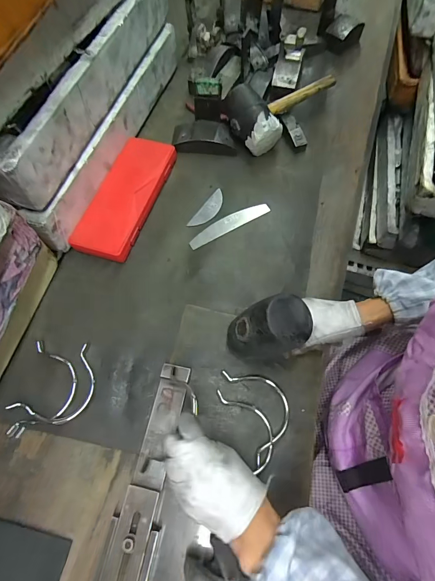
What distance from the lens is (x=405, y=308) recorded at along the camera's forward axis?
1.326ft

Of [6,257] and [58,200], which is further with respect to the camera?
[58,200]

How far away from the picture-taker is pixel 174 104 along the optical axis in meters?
0.707

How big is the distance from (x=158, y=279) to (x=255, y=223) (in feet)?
0.645

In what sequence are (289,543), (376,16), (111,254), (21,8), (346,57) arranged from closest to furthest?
(289,543) < (21,8) < (111,254) < (346,57) < (376,16)

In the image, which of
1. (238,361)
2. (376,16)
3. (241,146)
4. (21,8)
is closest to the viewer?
(21,8)

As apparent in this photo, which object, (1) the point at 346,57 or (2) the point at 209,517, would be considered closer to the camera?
(2) the point at 209,517

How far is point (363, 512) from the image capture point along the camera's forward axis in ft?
1.339

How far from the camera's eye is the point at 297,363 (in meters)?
0.479

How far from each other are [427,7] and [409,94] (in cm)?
21.4

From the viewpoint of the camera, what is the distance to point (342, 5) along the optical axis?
97.6cm

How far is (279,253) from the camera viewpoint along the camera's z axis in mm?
548

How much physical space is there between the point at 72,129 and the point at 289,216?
377 millimetres

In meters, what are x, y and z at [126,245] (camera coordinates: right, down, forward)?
(-0.149, -0.074, 0.532)

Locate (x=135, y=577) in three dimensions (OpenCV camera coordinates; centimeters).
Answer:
(-9.1, 31.7, 36.0)

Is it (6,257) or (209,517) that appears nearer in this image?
(209,517)

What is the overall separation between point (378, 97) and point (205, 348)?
688 millimetres

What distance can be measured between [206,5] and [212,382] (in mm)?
984

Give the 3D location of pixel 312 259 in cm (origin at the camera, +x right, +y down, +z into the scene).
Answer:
(16.0, -5.2, 54.9)

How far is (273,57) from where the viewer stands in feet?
2.529

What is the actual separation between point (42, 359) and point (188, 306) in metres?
0.227

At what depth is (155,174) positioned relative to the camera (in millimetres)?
591

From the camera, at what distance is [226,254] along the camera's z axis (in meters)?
0.549
